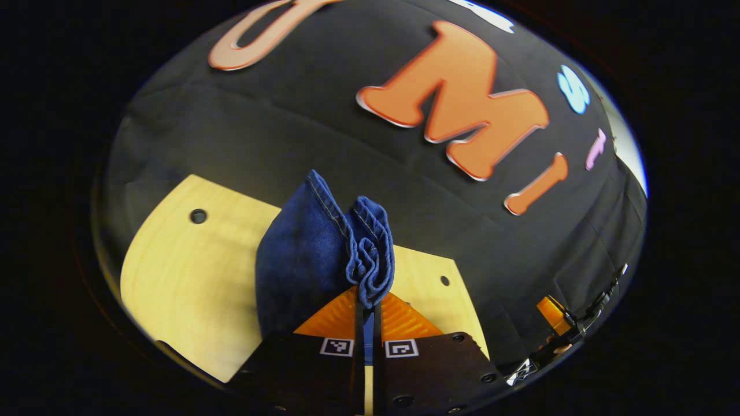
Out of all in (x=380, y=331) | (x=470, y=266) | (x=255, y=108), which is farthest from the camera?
(x=470, y=266)

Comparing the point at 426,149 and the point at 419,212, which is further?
the point at 419,212

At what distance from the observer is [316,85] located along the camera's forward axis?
24.7cm

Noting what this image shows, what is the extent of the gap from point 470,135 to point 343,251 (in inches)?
14.10

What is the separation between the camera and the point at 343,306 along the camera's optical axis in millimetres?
100

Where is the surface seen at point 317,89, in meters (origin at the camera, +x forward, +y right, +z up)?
(0.253, -0.094, 0.250)

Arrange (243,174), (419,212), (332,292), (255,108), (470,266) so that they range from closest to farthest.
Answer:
(332,292), (255,108), (243,174), (419,212), (470,266)

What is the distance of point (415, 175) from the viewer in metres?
0.42

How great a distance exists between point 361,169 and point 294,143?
16.2cm

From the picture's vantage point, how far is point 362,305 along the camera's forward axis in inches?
4.01

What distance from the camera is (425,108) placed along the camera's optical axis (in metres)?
0.28

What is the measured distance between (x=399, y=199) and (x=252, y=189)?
0.41 m

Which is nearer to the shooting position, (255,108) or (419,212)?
(255,108)

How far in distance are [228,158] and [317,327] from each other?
484 millimetres

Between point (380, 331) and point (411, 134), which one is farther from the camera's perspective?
point (411, 134)

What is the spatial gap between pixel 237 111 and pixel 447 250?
0.89m

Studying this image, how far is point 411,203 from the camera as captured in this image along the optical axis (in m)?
0.50

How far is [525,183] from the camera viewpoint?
394 millimetres

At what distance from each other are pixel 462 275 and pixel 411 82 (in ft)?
2.97

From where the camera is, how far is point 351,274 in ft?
0.41

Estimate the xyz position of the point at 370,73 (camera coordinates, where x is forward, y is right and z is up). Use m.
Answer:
(0.231, 0.002, 0.268)

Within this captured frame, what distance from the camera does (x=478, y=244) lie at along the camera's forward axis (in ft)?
2.06

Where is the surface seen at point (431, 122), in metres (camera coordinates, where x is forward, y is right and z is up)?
(0.299, 0.118, 0.194)
